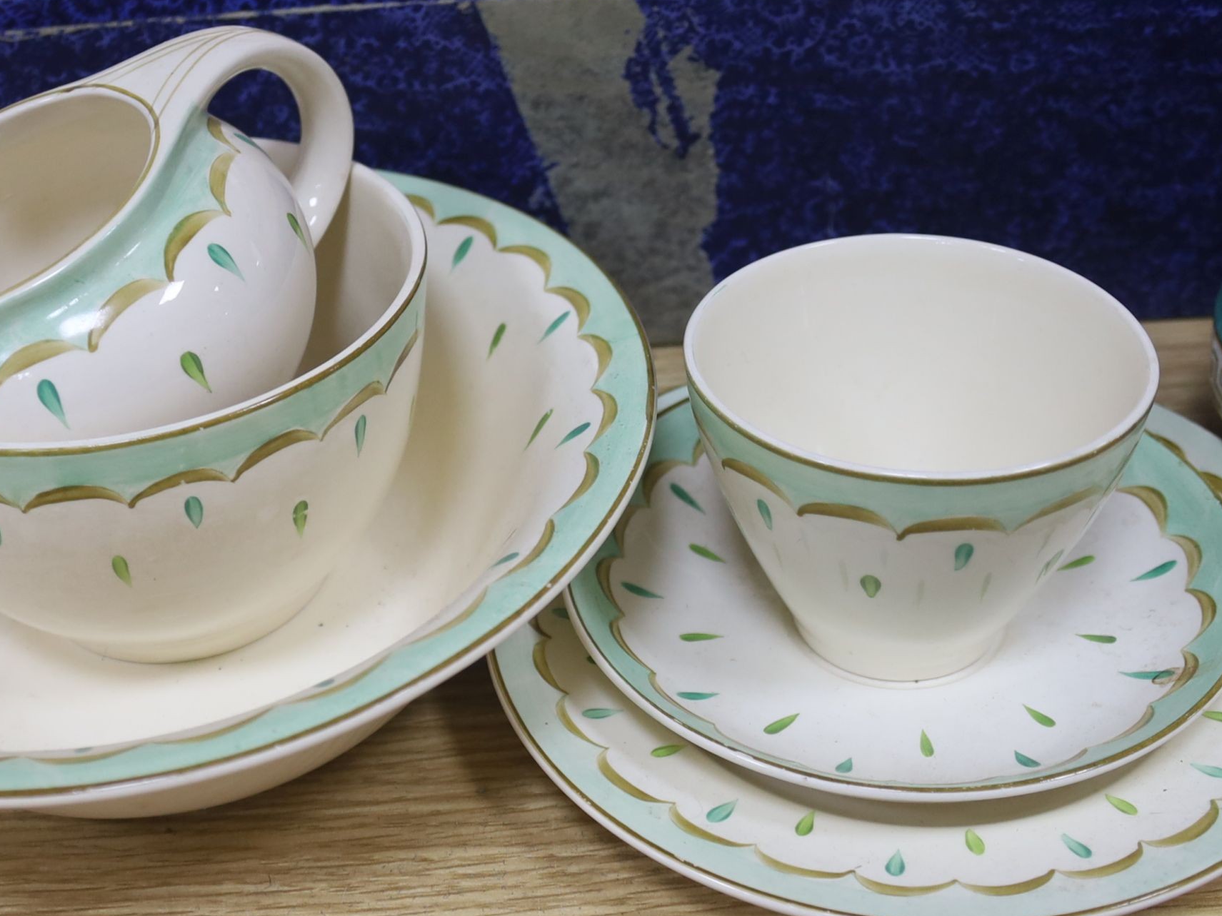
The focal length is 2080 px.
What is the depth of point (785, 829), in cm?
39.6
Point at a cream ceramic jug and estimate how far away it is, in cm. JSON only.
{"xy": [78, 260], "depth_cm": 38.1}
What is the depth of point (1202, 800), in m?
0.394
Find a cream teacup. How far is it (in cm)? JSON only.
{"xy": [915, 434], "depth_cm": 47.1}
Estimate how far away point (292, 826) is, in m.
0.423
